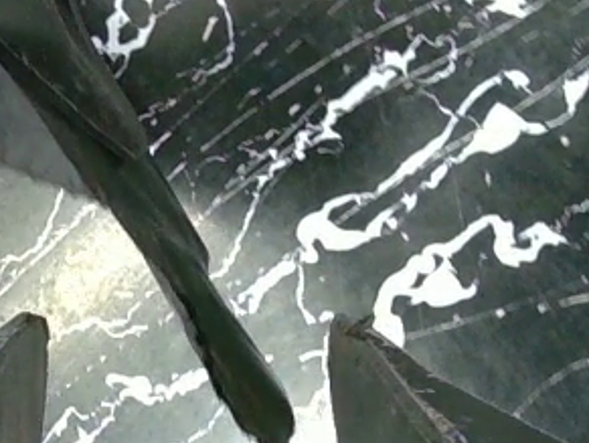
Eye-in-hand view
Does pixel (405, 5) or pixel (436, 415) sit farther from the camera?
pixel (405, 5)
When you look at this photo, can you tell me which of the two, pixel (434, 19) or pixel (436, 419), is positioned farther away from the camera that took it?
pixel (434, 19)
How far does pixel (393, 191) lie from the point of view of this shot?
12.3 inches
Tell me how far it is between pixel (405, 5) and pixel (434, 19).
0.5 inches
